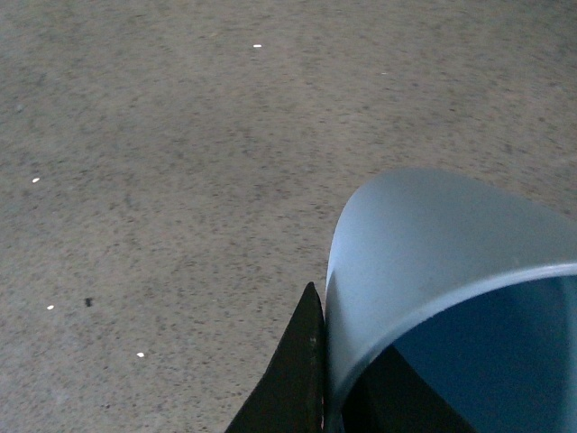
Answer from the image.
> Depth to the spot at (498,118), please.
26.0 cm.
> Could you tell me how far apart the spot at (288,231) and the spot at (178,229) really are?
8.7 cm.
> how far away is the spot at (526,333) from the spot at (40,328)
33.8 cm.
